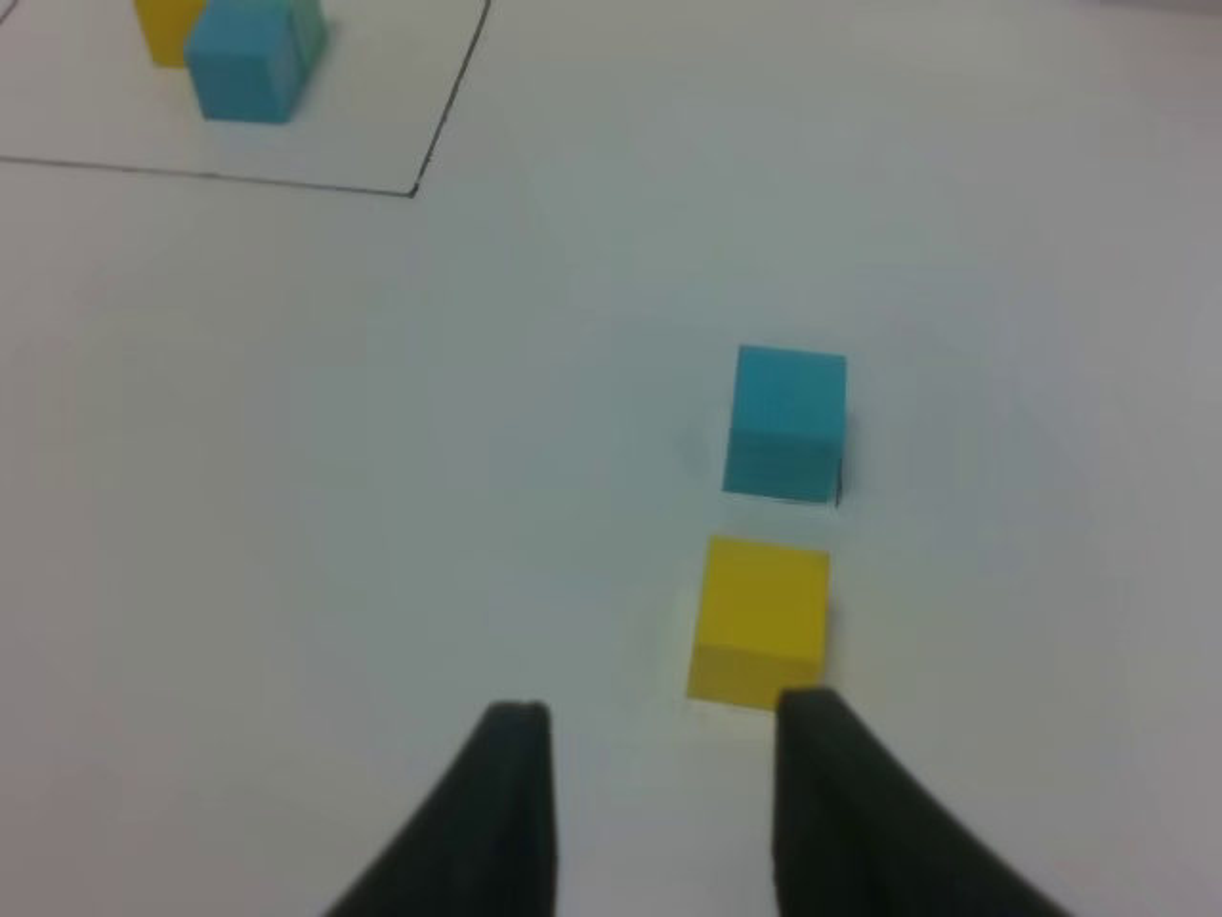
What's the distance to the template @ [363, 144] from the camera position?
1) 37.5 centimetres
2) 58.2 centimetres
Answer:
2
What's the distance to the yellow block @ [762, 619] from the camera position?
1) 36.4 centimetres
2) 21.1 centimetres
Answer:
1
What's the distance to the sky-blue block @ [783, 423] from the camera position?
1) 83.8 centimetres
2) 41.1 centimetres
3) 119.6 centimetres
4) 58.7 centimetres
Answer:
2
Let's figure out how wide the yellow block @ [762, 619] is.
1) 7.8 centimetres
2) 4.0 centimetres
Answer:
2
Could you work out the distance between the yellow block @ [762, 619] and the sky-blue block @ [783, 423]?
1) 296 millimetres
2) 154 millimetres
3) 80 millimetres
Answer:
3
